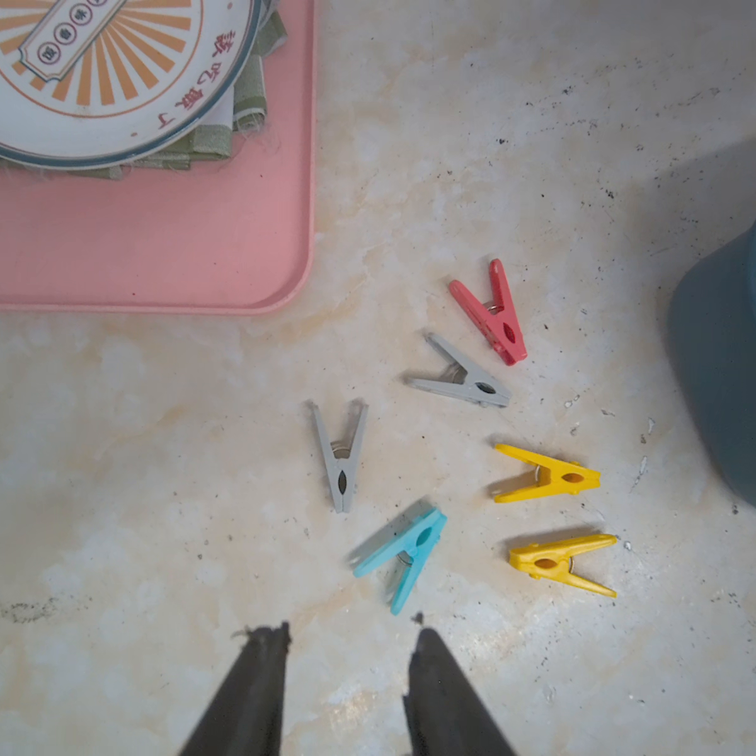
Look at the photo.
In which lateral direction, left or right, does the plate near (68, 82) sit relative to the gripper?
It's left for the plate near (68, 82).
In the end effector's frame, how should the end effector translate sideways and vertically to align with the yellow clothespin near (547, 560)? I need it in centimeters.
Aligning the claw with the yellow clothespin near (547, 560) in the gripper frame takes 11.5 centimeters to the right and 8.7 centimeters down.
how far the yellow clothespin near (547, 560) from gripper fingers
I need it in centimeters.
Around 17.8 centimeters to the yellow clothespin near (547, 560).
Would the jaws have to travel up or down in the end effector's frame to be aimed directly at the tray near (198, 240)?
To aim directly at the tray near (198, 240), the end effector must shift, in its own frame, up.
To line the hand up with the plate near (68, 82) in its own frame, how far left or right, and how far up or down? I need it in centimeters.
To center the plate near (68, 82) on the tool axis, the gripper moves 14.6 centimeters to the left and 12.8 centimeters up.
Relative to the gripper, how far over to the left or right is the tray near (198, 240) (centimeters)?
7.6 centimeters to the left, more or less.
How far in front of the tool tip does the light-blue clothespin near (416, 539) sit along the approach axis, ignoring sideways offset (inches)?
4.2 inches along the approach axis.
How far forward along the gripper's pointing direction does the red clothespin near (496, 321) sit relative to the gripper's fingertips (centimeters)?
16.2 centimeters along the approach axis.
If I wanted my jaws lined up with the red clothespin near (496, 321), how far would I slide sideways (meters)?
Best guess: 0.091 meters to the right.
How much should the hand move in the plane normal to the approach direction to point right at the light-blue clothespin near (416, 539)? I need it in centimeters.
It's 4.6 centimeters to the right and 7.7 centimeters down in the gripper's frame.
